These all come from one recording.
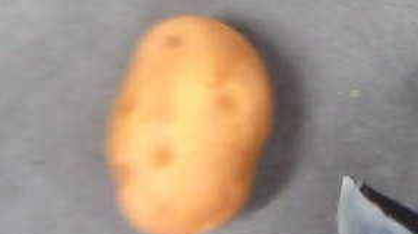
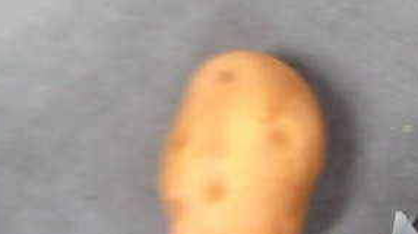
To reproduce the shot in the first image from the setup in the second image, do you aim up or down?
down
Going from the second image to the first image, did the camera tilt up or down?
down
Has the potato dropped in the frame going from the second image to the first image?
no
